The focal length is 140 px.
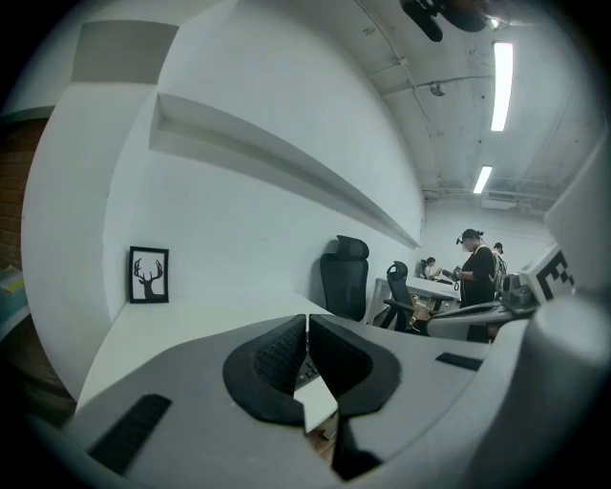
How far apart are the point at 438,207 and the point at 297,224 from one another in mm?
5155

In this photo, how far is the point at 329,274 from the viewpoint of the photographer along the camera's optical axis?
94.1 cm

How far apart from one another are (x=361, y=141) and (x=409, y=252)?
301.2 cm

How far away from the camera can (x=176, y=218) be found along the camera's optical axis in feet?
1.44

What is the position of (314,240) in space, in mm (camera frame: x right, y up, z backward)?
(50, 15, -943)

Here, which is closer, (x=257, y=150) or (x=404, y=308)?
(x=257, y=150)

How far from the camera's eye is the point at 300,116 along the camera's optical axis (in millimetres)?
578

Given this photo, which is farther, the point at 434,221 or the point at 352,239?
the point at 434,221

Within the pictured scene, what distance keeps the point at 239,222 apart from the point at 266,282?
0.34 metres

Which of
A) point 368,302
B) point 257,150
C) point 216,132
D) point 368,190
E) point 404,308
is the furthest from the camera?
point 368,302

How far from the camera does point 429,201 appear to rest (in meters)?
3.81

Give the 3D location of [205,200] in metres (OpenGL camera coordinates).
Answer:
(-0.416, 0.175, -0.509)

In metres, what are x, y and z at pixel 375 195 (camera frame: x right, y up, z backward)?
(0.607, 0.418, -1.171)

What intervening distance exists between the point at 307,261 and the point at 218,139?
816mm

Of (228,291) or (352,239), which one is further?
(352,239)

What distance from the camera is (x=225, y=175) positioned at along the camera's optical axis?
1.797ft

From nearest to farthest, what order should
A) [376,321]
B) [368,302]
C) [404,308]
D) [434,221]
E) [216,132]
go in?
1. [216,132]
2. [404,308]
3. [368,302]
4. [376,321]
5. [434,221]

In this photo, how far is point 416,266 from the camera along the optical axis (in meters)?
3.86

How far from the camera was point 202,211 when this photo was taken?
507 millimetres

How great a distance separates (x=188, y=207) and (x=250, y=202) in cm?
27.0

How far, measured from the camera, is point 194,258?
498 mm

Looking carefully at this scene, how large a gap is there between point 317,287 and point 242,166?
2.877 feet

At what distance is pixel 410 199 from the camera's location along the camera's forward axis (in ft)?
7.43
